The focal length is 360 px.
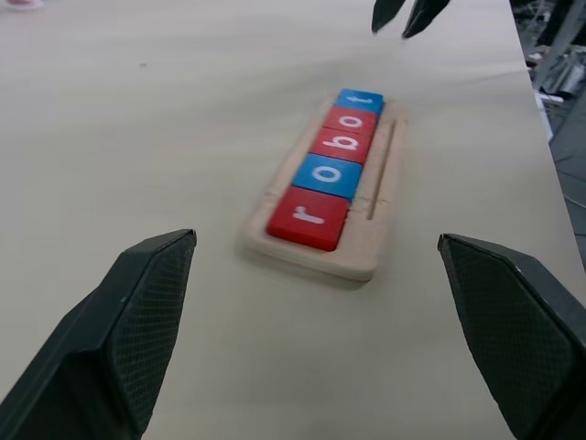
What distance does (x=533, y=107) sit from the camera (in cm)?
31.6

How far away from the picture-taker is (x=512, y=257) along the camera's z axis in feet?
0.245

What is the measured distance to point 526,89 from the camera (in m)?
0.341

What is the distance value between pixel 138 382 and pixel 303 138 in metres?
0.202

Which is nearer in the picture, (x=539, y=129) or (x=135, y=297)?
(x=135, y=297)

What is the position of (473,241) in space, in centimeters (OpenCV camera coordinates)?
(4.6, 0.5, 9.2)

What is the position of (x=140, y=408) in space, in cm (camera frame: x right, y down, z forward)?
(-2.8, 3.4, 6.6)

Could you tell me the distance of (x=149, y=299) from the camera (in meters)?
0.070

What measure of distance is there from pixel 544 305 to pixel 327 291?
106 mm

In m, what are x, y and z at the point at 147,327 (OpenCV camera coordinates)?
(-0.028, 0.020, 0.069)

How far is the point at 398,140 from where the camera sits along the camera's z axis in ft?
0.826

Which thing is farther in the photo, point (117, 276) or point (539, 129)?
point (539, 129)

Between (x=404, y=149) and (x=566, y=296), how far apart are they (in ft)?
0.665

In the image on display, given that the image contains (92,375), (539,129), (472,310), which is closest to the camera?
(92,375)

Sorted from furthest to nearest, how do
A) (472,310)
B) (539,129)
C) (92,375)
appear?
(539,129) > (472,310) > (92,375)

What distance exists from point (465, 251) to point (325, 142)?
0.522 feet

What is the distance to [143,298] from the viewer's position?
0.220ft

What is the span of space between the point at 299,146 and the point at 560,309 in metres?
0.193

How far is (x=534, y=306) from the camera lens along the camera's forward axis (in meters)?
0.064

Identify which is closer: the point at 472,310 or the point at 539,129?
the point at 472,310

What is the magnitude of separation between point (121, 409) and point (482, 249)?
0.081 meters

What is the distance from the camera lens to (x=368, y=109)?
269mm

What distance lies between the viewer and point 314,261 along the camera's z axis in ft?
0.563
